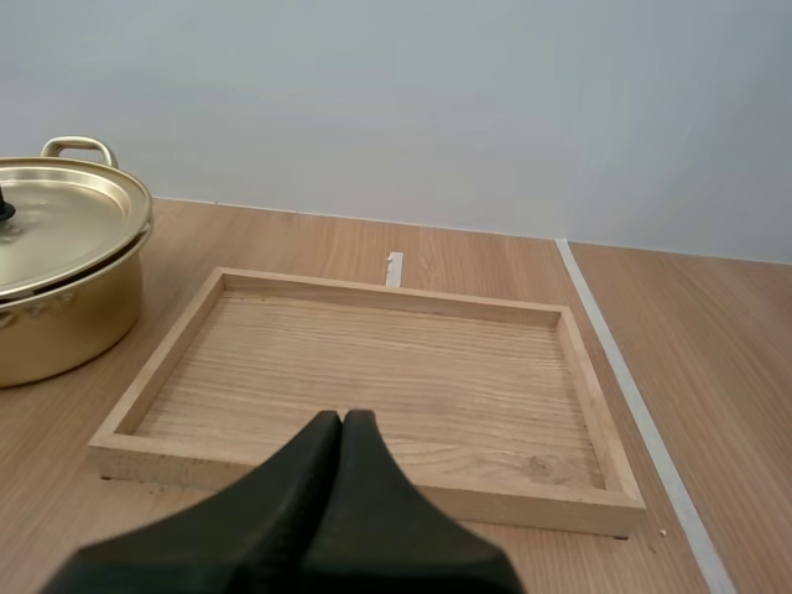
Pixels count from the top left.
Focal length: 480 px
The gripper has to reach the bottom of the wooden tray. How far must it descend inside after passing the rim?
about 1.6 cm

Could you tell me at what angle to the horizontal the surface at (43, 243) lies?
about 9°

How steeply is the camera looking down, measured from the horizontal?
about 35°

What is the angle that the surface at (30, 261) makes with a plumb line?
about 82°

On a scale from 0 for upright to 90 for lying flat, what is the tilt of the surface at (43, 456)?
about 90°

